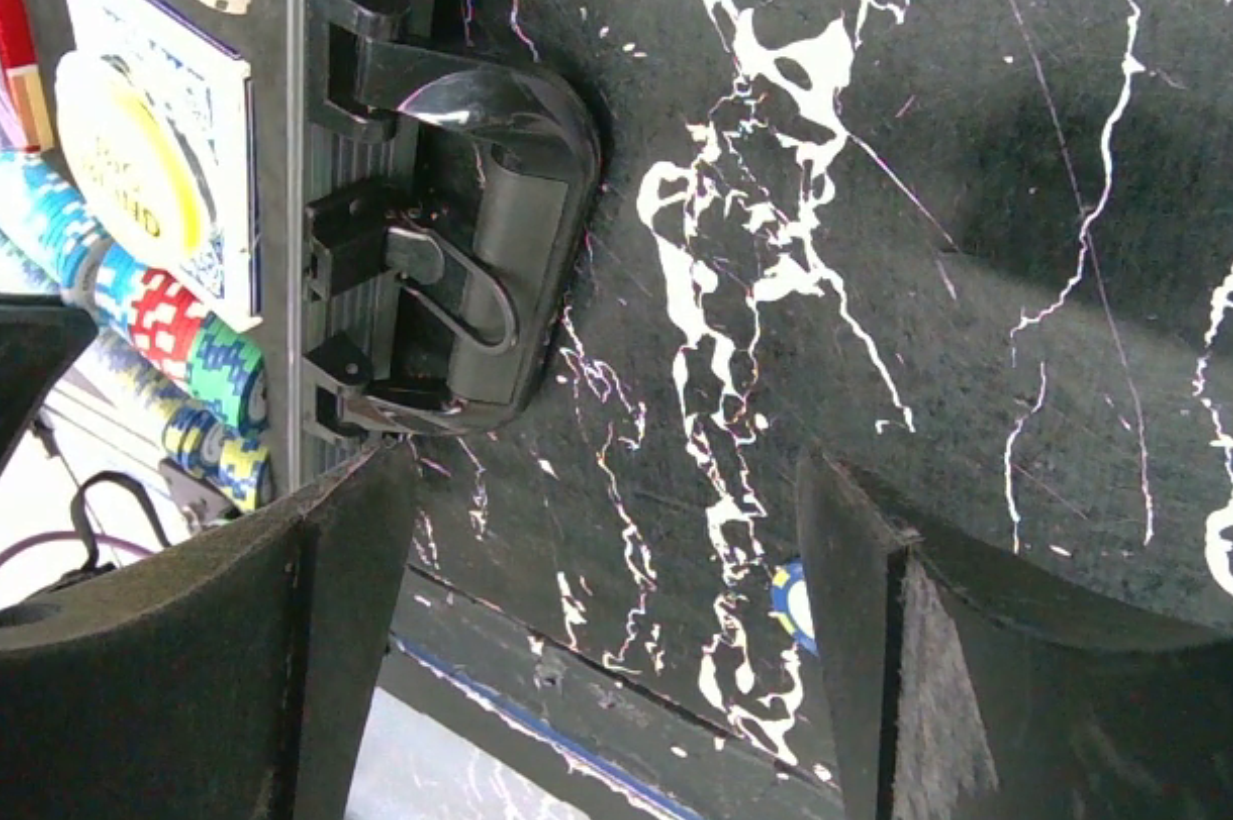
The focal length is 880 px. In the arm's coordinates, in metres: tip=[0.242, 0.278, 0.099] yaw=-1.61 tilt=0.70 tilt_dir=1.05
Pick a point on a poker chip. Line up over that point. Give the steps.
Poker chip: at (785, 600)
Going straight down, the gripper lands at: (823, 276)
Gap right in the picture ≈ 0.000 m
Gap up in the picture ≈ -0.110 m
Picture right, in the arm's axes = (cos(yaw), sin(yaw)) = (cos(-1.61), sin(-1.61)) = (-0.039, -0.999)
Picture up, in the arm's axes = (-sin(yaw), cos(yaw)) = (0.999, -0.039)
Move = gap right × picture right + gap up × picture up = 0.000 × (-0.039, -0.999) + (-0.110) × (0.999, -0.039) = (-0.110, 0.004) m
Target = tip + move = (0.242, 0.278) + (-0.110, 0.004) = (0.132, 0.282) m
Distance to move = √((-0.110)² + 0.004²) = 0.110 m
Lined up before moving (within 0.02 m)? 0.110 ≥ 0.02, so no
